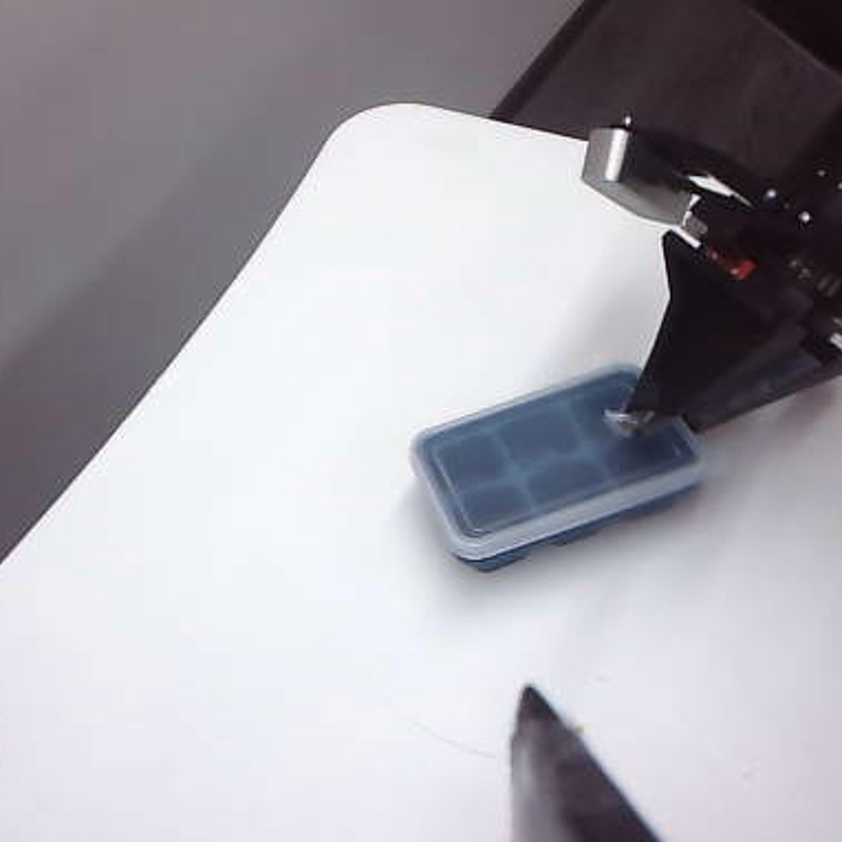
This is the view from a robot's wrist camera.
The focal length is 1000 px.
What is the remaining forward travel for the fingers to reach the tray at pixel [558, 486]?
0.276 m.

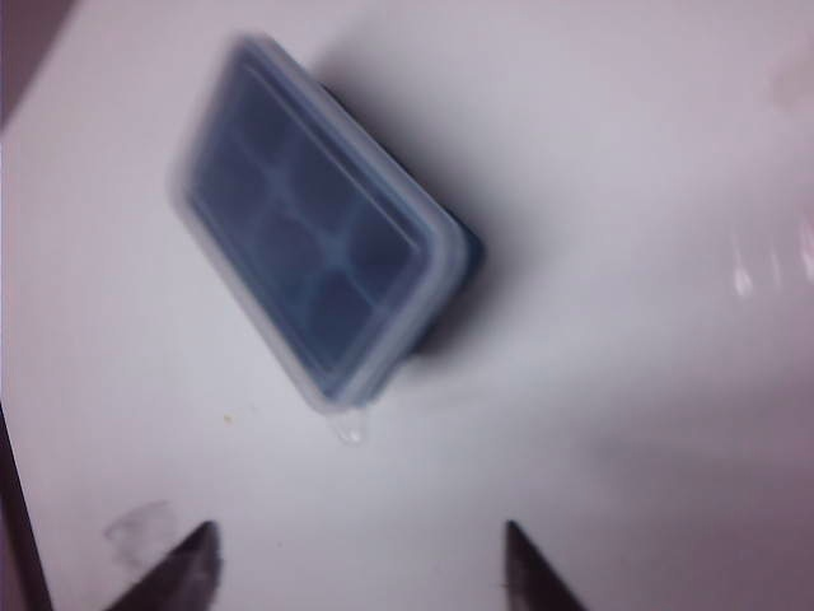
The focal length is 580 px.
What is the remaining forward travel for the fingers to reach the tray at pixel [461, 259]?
0.065 m.

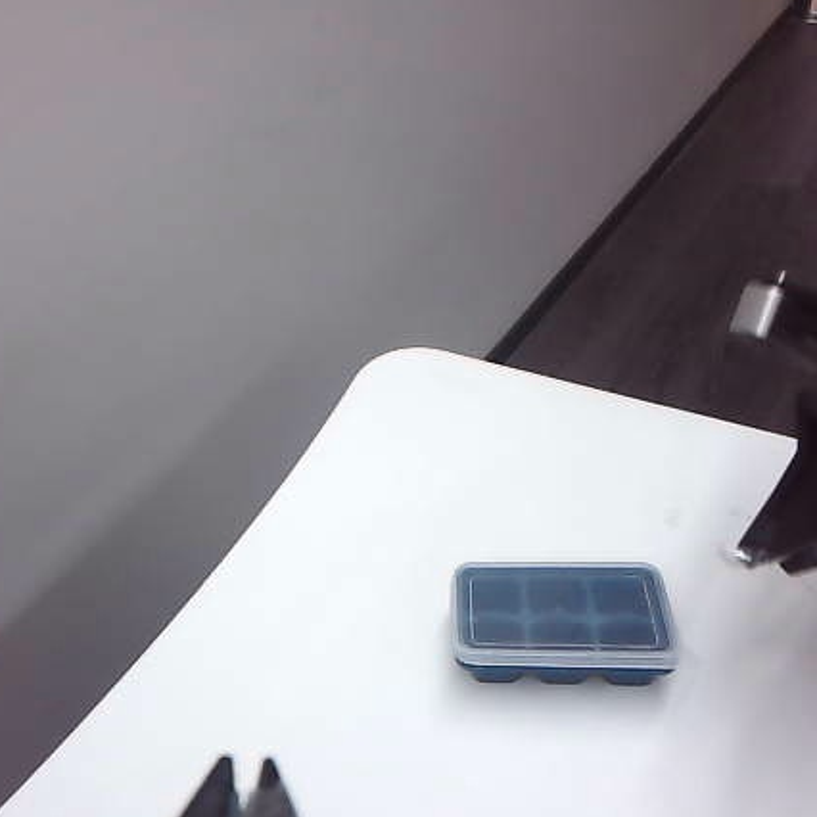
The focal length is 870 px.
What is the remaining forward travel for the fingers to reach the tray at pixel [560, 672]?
0.275 m.

